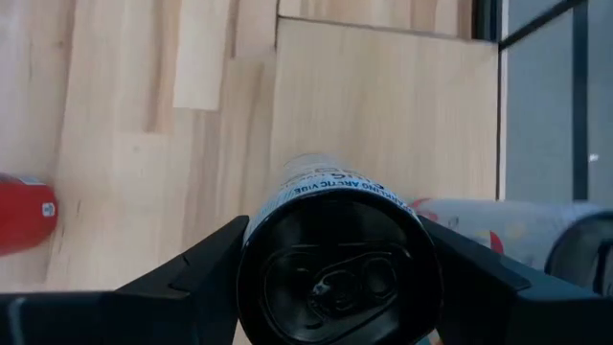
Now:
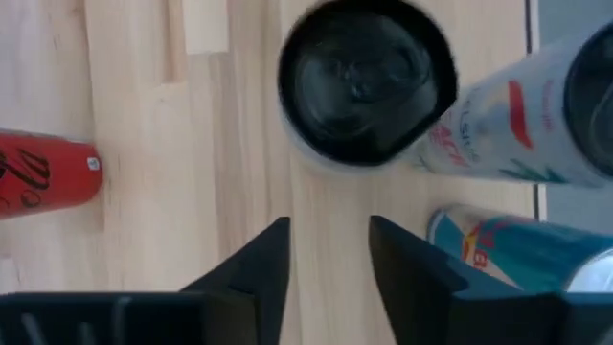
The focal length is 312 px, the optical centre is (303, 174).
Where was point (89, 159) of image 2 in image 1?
[45, 205]
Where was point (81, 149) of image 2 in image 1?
[38, 194]
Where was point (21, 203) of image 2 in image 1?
out of view
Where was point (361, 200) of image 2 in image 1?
hidden
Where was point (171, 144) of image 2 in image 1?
[142, 195]
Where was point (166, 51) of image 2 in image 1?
[151, 99]
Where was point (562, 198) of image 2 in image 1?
hidden
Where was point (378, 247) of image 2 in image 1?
on the gripper
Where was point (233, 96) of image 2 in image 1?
[215, 154]
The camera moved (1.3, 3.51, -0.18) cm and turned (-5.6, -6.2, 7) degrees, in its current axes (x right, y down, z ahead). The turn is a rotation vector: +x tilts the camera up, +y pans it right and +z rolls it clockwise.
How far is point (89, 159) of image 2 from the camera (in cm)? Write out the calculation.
Match in image 1: (45, 205)
Lens distortion: small
Corrected for the turn = (45, 205) rotated by (5.6, 6.2, -7) degrees = (103, 200)
Parallax in y = 200 − 159 = 41 px
Pixels from centre = 200 − 174 = 26 px
Depth = (focal length × move down − pixels from centre × move ahead) ÷ parallax = (312 × 3.51 − 26 × (-0.18)) ÷ 41 = (1095.12 − (-4.68)) ÷ 41 = 1099.8 ÷ 41 = 26.8 cm
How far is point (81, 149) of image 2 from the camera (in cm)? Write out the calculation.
Match in image 1: (38, 194)
Lens distortion: small
Corrected for the turn = (38, 194) rotated by (5.6, 6.2, -7) degrees = (95, 191)
Parallax in y = 191 − 149 = 42 px
Pixels from centre = 191 − 174 = 17 px
Depth = (focal length × move down − pixels from centre × move ahead) ÷ parallax = (312 × 3.51 − 17 × (-0.18)) ÷ 42 = (1095.12 − (-3.06)) ÷ 42 = 1098.18 ÷ 42 = 26.1 cm
